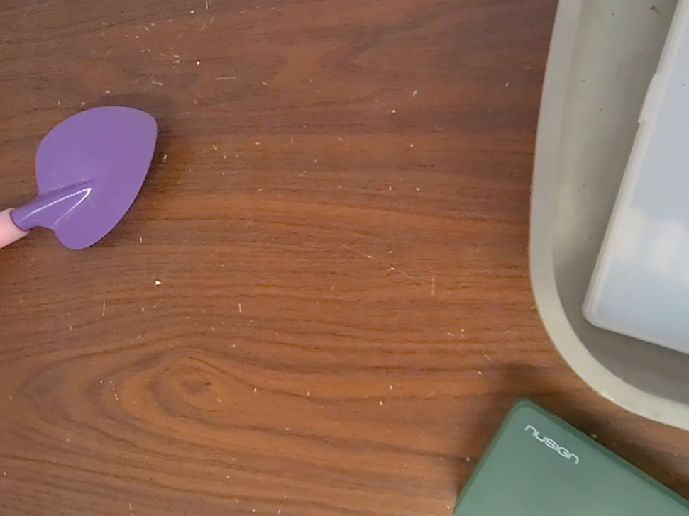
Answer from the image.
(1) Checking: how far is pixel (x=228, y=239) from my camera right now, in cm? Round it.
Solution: Maybe 29 centimetres.
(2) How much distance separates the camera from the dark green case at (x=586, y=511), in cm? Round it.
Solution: Looks like 20 centimetres.
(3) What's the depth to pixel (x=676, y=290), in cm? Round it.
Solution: Looks like 19 centimetres.
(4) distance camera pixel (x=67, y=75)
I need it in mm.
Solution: About 331 millimetres from the camera.
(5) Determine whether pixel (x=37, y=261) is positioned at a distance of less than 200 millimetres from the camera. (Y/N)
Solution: N
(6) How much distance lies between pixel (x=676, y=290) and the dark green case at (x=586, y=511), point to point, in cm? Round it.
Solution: Roughly 10 centimetres in a straight line.
